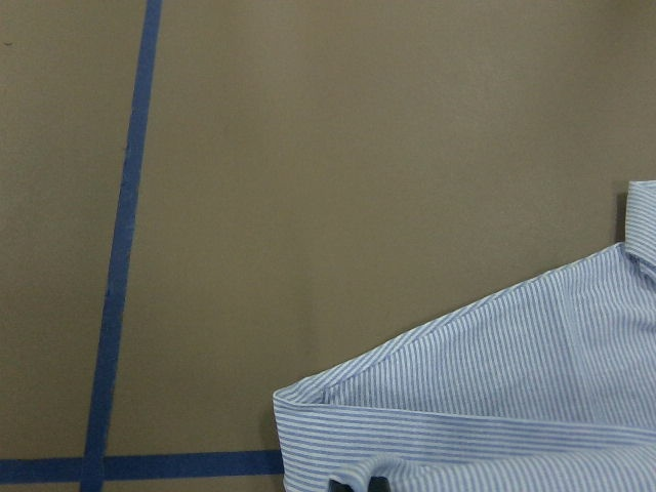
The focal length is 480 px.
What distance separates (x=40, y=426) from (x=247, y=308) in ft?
0.343

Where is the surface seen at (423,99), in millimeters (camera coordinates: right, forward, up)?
(56, 281, 88)

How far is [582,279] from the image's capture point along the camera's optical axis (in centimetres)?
24.0

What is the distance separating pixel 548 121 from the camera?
0.914ft

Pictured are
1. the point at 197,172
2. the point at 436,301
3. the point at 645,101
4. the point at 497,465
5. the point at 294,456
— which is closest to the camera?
the point at 497,465

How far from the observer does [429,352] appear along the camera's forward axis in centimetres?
22.4

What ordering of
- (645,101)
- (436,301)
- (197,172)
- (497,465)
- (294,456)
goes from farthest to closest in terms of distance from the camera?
(645,101) > (197,172) > (436,301) > (294,456) > (497,465)

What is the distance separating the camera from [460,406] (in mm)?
216

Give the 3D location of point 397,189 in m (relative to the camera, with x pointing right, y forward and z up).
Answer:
(0.037, 0.259, 0.032)

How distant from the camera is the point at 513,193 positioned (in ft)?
0.855

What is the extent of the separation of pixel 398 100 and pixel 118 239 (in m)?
0.173

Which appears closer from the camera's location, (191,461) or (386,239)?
(191,461)

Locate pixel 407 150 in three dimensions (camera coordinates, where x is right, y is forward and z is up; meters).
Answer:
(0.044, 0.268, 0.056)

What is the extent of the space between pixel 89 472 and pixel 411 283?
0.554 ft

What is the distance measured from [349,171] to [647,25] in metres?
0.227

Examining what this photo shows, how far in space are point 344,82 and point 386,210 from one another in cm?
8.7

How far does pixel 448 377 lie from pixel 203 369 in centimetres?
11.4

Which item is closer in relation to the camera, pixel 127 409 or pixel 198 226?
pixel 127 409

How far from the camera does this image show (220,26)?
0.298 meters

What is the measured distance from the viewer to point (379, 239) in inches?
9.78

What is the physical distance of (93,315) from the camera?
0.756 ft

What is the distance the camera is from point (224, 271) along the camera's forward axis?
0.240m

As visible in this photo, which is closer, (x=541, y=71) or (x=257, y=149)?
(x=257, y=149)
